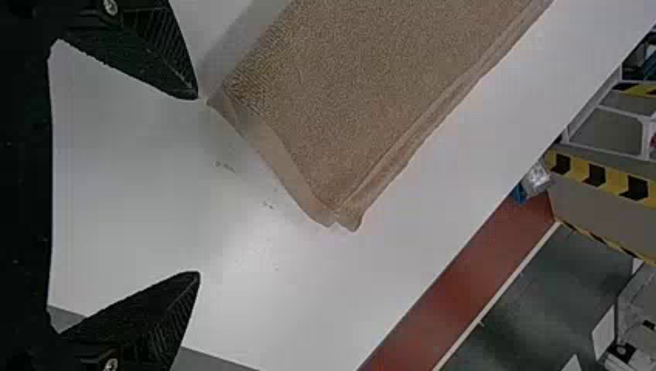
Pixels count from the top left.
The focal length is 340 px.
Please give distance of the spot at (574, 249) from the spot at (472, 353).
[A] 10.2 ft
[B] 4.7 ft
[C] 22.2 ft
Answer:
B
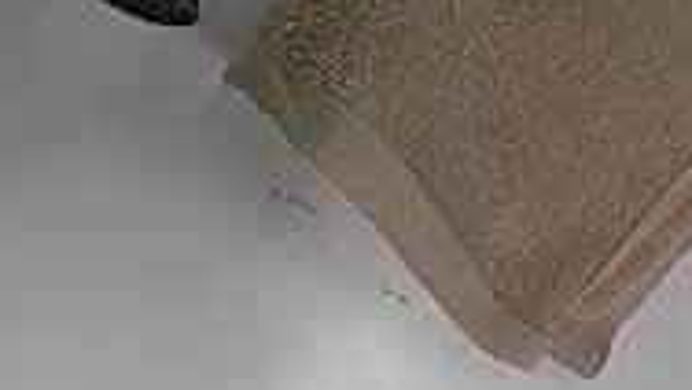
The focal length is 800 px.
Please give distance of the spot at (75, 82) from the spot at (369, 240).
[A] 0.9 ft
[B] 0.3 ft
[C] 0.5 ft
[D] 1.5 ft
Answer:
B
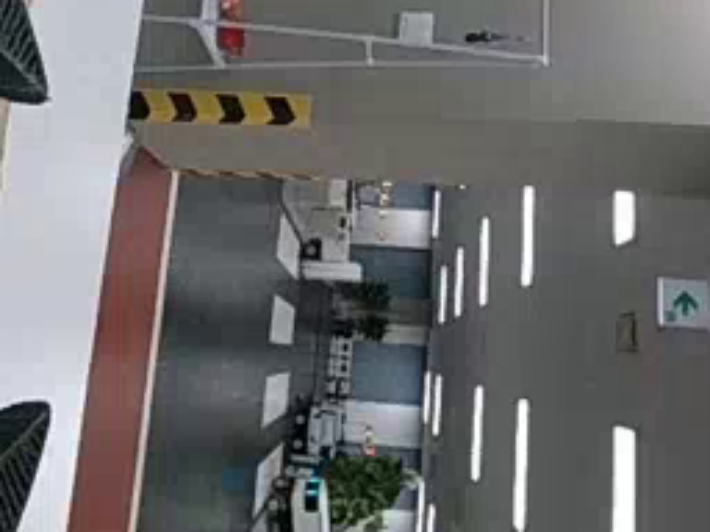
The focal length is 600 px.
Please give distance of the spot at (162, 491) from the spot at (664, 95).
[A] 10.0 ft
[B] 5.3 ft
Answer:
A
